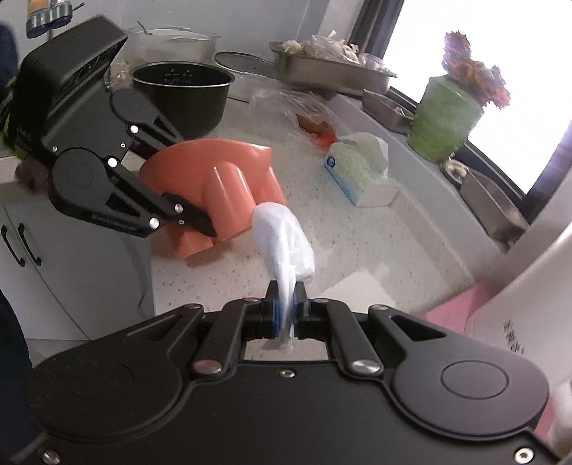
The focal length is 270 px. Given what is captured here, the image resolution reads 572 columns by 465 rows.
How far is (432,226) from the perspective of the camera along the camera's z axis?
406 millimetres

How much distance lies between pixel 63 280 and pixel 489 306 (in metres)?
0.826

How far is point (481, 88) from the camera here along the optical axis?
0.293 metres

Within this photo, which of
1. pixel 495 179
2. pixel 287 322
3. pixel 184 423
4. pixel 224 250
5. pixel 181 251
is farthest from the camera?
pixel 495 179

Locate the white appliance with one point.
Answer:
(515,336)

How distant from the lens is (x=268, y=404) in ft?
0.151

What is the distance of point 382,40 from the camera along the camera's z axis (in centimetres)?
64.4

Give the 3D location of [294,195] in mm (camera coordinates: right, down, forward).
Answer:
(9, -56, 414)

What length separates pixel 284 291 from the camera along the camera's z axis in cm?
11.6

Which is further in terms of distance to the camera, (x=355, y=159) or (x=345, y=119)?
(x=345, y=119)

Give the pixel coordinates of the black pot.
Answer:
(178, 85)

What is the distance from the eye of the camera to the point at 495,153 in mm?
418

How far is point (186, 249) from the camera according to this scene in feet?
0.741

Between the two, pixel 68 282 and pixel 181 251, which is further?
pixel 68 282

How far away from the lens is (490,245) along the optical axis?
30.8 cm

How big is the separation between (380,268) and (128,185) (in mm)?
319

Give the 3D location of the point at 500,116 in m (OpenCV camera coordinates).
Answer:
(0.451, -0.244, 0.389)

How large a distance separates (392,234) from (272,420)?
1.363 ft

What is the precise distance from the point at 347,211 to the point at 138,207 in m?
0.325
